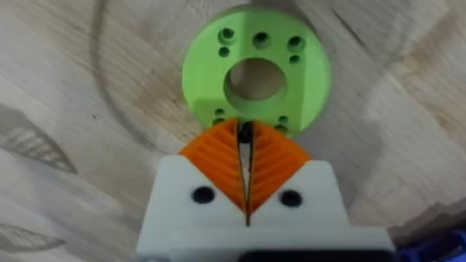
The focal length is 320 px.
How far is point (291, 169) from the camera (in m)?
0.160
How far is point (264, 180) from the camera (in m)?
0.157
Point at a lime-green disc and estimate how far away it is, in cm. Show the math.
Position in the image: (251, 32)
Endpoints: (184, 62), (330, 77)
Size in the image = sqrt((330 - 184)^2 + (77 - 62)^2) = 147 px
Physical size: about 8.4 cm
Distance = focal length * physical size / size in the image = 320 * 8.4 / 147 = 18.3 cm
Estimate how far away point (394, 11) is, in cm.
18.0
